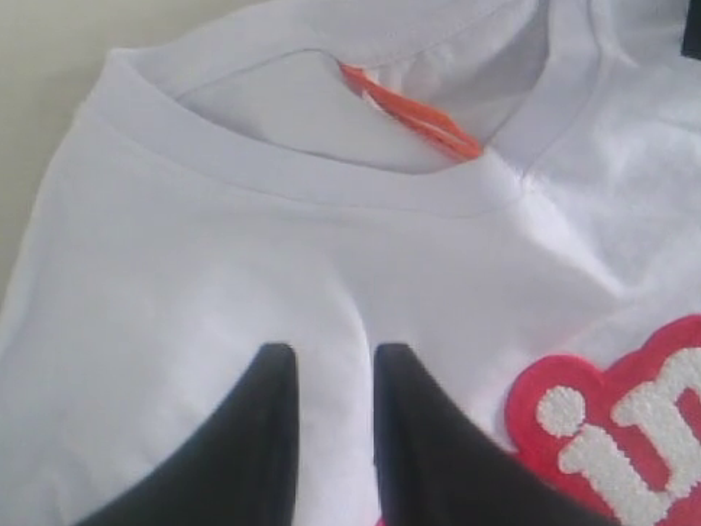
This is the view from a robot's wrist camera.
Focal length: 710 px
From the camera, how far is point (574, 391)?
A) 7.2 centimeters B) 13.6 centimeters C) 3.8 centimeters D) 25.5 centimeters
D
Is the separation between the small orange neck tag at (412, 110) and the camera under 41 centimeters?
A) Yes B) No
A
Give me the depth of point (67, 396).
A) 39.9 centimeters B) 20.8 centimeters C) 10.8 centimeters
B
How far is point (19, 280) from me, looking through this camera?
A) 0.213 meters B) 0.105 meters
A
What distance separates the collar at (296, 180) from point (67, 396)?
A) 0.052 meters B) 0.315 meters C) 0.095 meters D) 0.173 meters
C
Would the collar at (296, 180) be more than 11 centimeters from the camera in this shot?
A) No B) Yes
B
